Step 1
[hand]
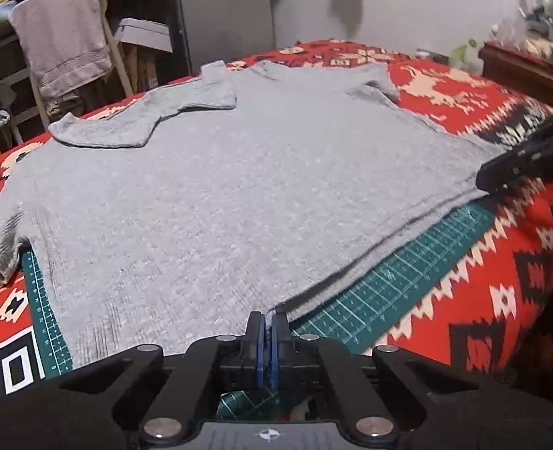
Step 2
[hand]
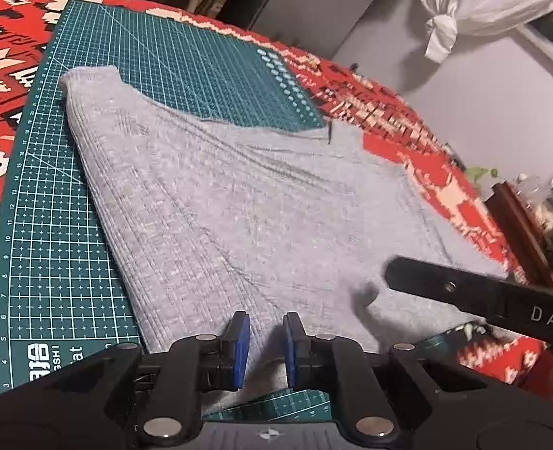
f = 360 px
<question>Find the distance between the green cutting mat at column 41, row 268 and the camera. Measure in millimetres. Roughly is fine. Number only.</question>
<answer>137</answer>
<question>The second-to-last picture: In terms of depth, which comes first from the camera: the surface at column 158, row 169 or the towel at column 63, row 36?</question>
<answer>surface at column 158, row 169</answer>
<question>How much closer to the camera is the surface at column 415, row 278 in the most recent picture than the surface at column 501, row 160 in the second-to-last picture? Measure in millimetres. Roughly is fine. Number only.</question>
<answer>49</answer>
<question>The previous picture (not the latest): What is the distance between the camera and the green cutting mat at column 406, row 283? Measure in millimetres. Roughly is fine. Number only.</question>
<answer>194</answer>
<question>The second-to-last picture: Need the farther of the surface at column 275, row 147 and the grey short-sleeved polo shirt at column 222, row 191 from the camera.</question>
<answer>surface at column 275, row 147</answer>
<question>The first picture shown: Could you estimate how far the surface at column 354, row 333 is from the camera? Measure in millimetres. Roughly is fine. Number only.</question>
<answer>174</answer>
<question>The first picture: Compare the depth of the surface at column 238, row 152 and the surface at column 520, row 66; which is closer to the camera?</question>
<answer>surface at column 238, row 152</answer>
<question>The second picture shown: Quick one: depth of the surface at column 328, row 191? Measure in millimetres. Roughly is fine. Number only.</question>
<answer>265</answer>
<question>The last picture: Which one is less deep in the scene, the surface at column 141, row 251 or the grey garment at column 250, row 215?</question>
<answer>surface at column 141, row 251</answer>
